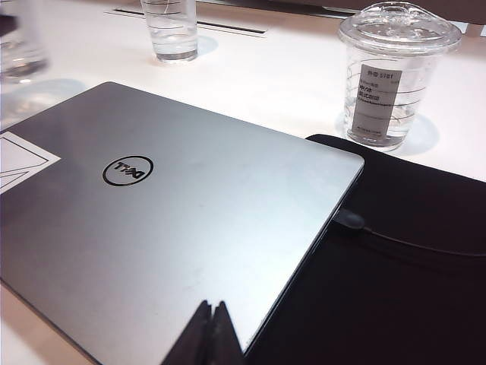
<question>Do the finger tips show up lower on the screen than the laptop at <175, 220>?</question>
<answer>yes</answer>
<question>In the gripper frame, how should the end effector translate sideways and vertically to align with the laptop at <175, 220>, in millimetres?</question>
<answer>44 millimeters to the left; 67 millimeters down</answer>
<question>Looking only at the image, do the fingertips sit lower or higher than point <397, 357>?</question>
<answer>higher</answer>
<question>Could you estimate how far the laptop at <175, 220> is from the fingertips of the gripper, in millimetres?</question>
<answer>approx. 151 millimeters</answer>
